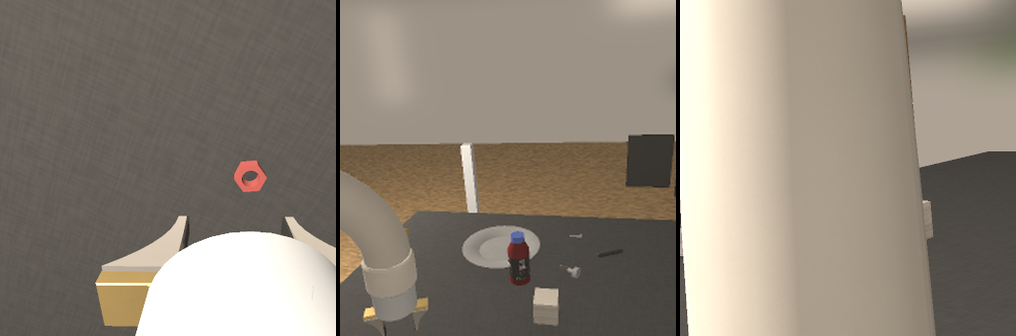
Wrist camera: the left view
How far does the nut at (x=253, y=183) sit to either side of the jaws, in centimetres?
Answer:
right by 1.7cm
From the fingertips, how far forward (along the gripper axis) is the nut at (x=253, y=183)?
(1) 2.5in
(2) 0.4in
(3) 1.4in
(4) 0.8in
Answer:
(1) 2.5in
